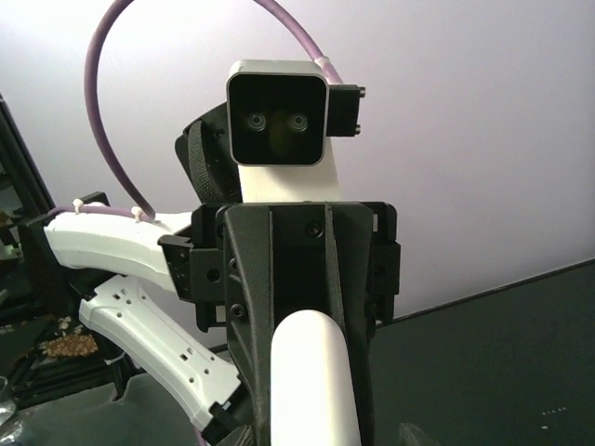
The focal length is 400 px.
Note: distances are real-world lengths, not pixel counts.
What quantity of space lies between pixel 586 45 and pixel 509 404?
0.62 metres

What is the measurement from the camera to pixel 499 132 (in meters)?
0.71

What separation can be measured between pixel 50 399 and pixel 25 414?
4.2 cm

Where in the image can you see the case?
(314, 381)

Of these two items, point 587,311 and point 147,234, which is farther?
point 587,311

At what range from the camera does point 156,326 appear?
460 mm

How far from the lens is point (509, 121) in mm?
706

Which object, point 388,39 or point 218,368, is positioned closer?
point 218,368

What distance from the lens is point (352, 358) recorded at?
13.6 centimetres

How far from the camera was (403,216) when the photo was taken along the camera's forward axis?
29.27 inches

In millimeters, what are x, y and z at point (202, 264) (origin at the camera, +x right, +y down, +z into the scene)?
(-45, 20, 193)

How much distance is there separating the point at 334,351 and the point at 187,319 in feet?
2.21

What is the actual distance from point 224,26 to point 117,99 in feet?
0.64

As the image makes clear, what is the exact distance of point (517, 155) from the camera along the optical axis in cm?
72.9

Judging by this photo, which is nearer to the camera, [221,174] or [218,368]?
[221,174]

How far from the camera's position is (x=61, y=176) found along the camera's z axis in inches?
25.66

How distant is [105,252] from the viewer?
1.314ft

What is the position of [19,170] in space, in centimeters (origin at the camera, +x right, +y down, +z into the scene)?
(-42.2, -8.0, 62.5)
